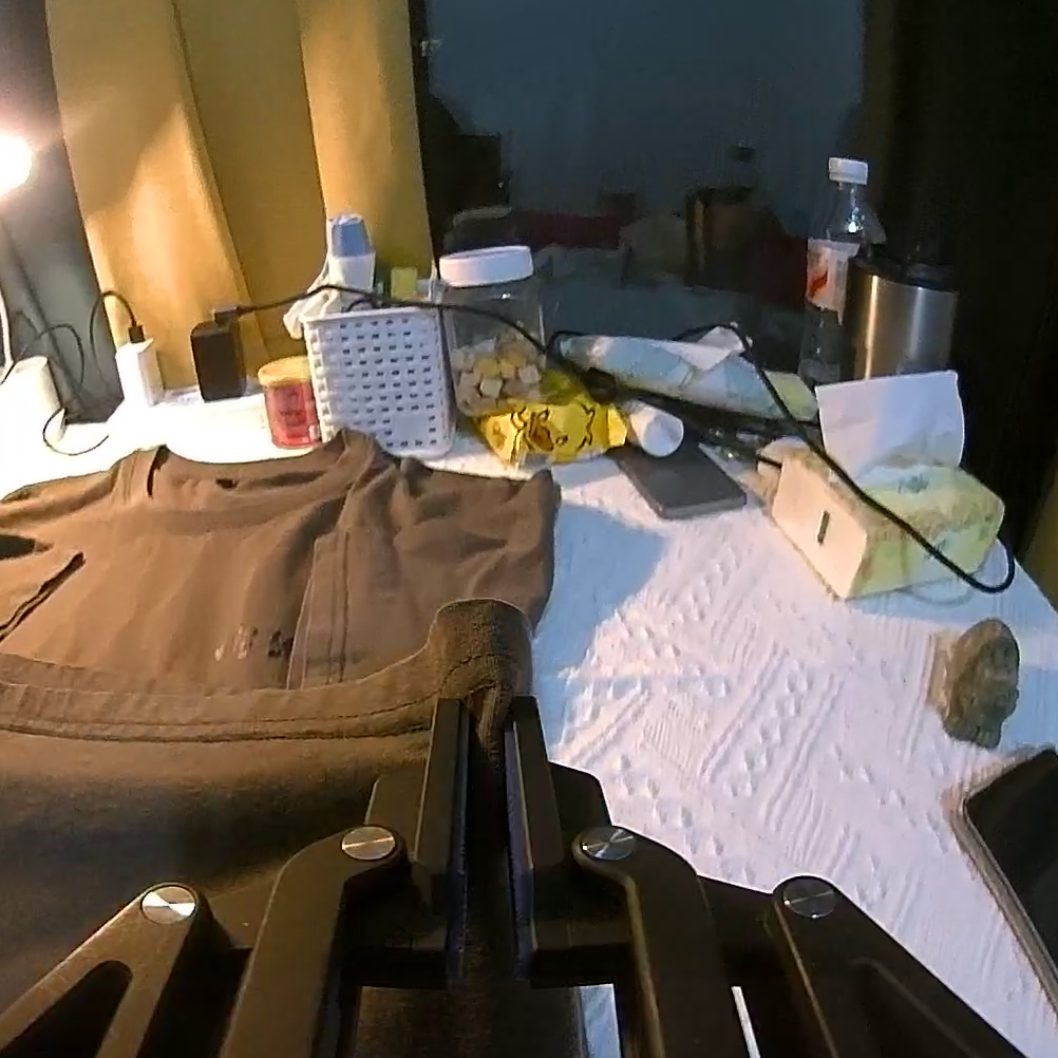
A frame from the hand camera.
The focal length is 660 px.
How do the phone @ x=680, y=486 and the box @ x=850, y=547 compare, which is closer to the camera?
Answer: the box
For a 4 centimeters opening, is the jar @ x=498, y=371 narrow enough? Write 1 for yes and 0 for no.
Answer: 0
At what distance from the camera does the white basket @ x=381, y=366 appear (centimeters)?
Answer: 43.7 centimeters
I'd like the distance from the camera to the jar @ x=498, y=371. Measure in centimeters.
Answer: 44.1 centimeters
